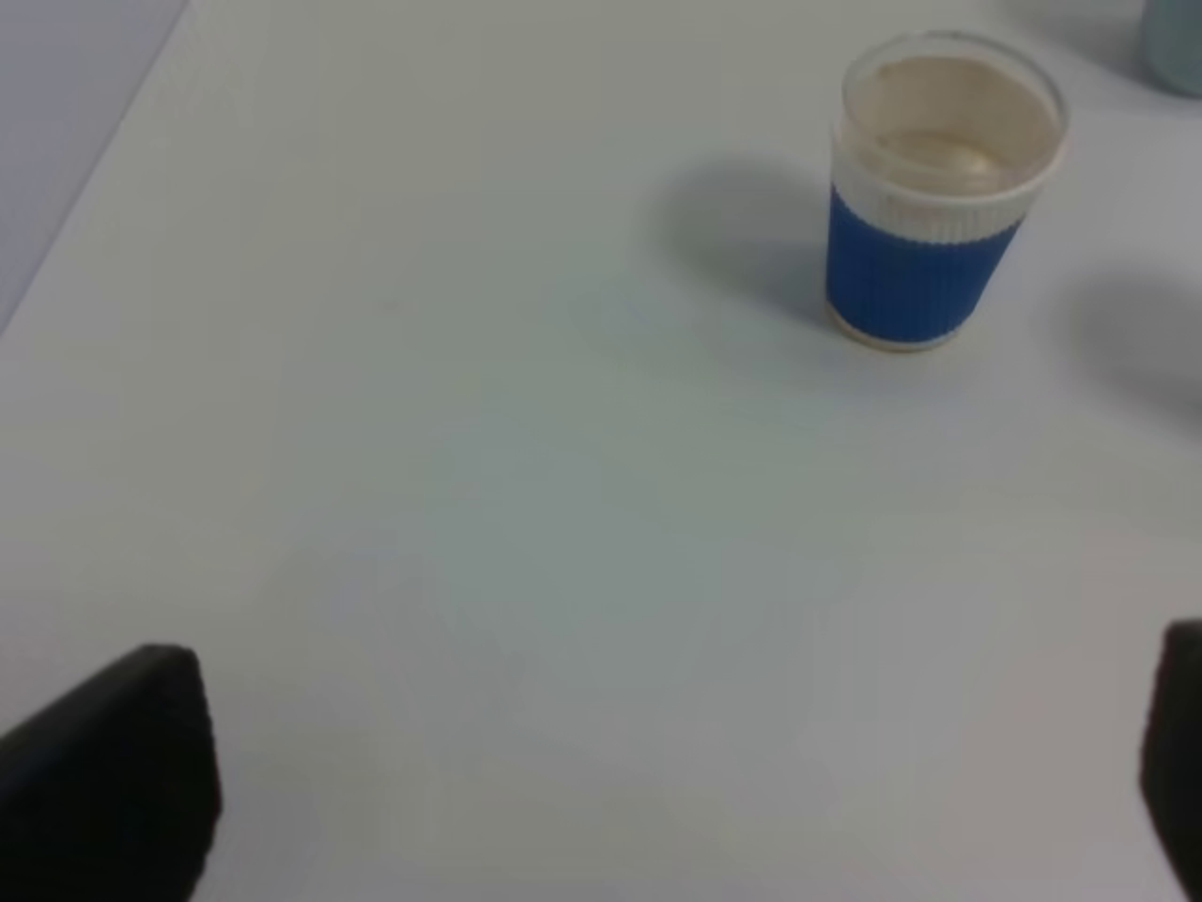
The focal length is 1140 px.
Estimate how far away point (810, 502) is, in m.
0.394
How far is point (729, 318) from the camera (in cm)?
44.0
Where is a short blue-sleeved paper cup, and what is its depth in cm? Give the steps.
Pixel: (949, 136)
Edges: (833, 174), (1029, 210)
Size in pixels = √((1029 - 833)² + (210 - 174)²) = 199 px
Actual size ≈ 6.2 cm
Distance from the camera = focal length · actual size / size in pixels = 1140 · 6.2 / 199 = 35.5 cm
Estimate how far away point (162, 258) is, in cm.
46.8
